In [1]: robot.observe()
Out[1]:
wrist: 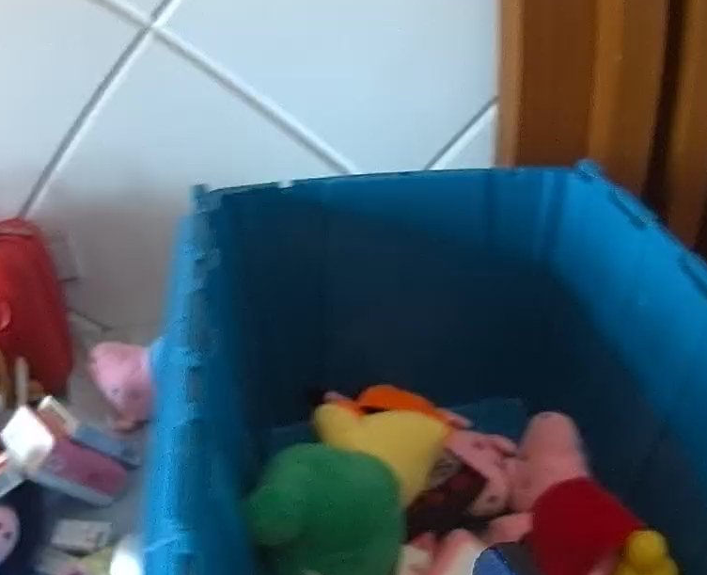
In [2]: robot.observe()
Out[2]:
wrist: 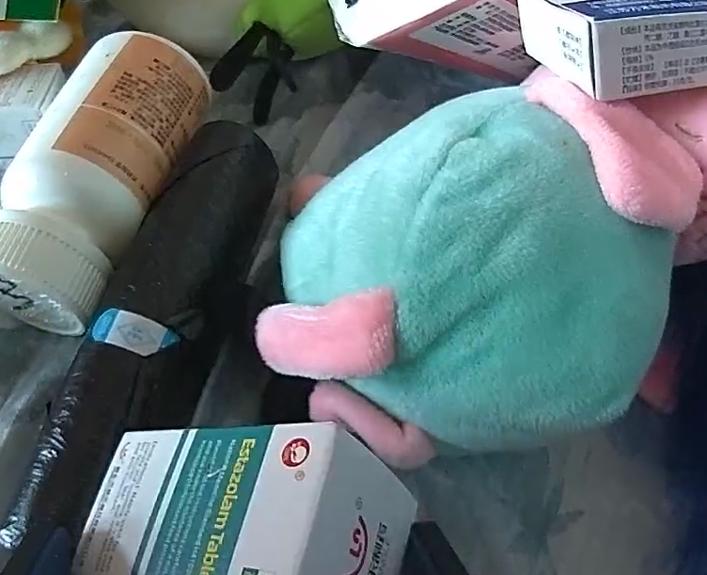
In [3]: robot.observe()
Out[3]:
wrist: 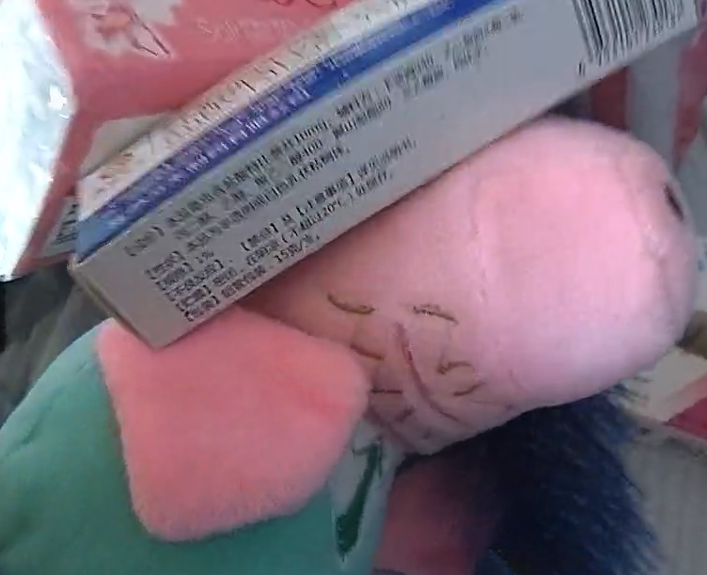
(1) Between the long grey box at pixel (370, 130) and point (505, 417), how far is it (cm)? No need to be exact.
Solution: 6
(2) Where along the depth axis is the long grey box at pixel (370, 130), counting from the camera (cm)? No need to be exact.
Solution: 9
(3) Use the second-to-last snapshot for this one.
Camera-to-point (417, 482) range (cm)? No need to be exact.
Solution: 15
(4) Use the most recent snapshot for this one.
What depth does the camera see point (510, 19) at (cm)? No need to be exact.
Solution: 9
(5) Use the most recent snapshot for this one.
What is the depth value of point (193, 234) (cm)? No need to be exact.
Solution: 9
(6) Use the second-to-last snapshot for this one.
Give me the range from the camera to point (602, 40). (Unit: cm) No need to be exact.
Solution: 12
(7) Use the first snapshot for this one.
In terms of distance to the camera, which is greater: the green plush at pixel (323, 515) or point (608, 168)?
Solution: point (608, 168)
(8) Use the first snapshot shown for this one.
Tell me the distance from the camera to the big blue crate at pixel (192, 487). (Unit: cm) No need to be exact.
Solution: 23
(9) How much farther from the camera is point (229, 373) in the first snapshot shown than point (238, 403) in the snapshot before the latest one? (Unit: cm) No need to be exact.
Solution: 22
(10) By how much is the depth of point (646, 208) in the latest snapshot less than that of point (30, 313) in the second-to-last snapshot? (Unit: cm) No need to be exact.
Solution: 7
